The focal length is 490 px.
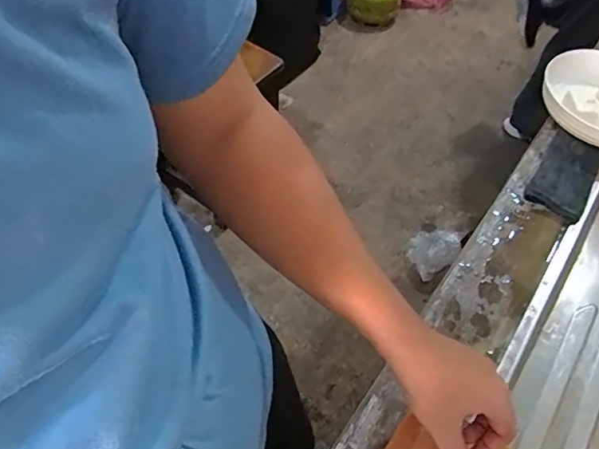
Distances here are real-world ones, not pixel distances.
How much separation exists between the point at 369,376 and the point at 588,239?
0.86 m

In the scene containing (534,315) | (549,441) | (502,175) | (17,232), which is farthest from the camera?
(502,175)

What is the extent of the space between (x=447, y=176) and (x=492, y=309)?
4.651 feet

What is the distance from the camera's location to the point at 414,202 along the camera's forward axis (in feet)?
5.73

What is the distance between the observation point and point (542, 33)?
63.43 inches

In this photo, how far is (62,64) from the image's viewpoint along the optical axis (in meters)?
0.19

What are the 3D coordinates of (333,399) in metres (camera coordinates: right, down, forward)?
(0.095, 0.466, 1.292)

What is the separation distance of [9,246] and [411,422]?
0.36 meters

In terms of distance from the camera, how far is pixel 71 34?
191 millimetres

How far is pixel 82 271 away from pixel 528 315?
0.45m

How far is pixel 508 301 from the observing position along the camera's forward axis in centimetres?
52.4

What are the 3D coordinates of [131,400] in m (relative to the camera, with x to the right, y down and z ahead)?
(-0.078, 0.083, 0.238)

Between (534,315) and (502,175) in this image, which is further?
(502,175)

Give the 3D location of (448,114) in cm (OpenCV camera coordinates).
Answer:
(61.8, -45.2, 197.7)

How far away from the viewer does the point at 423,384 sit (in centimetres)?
35.5

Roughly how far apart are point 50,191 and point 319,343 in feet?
4.08

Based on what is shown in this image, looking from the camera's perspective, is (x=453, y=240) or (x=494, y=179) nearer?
(x=453, y=240)

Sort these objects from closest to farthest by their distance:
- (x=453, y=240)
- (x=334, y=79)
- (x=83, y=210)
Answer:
(x=83, y=210), (x=453, y=240), (x=334, y=79)

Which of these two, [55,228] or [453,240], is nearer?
[55,228]

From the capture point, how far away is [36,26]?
176mm

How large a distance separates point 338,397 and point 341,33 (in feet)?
5.96

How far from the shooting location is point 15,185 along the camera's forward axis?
0.18 m

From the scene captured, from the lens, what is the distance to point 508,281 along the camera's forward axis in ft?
1.76
